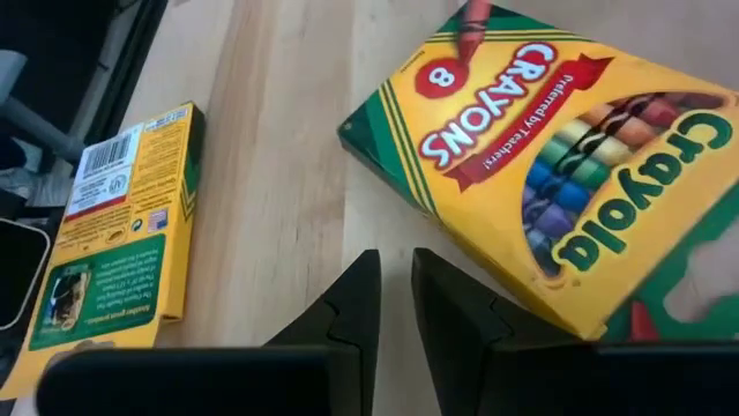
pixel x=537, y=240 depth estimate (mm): 88
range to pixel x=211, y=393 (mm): 37
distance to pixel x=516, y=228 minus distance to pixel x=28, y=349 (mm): -53
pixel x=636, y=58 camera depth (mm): 99
